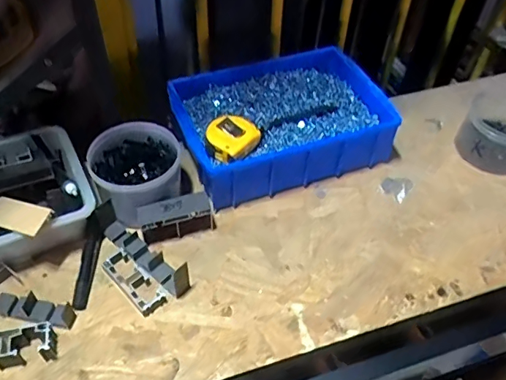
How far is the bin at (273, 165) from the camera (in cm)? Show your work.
Edges: (187, 147), (383, 93)
Actual size ≈ 30.5 cm
Size in pixels = √((383 - 187)² + (147 - 93)²) = 203 px
Focal length ≈ 490 px
Depth = focal length · actual size / size in pixels = 490 · 30.5 / 203 = 73.6 cm
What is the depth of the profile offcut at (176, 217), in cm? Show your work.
Edges: (139, 225), (212, 206)
Actual size ≈ 9.7 cm
Size in pixels = √((212 - 139)² + (225 - 206)²) = 75 px
Depth = focal length · actual size / size in pixels = 490 · 9.7 / 75 = 63.4 cm
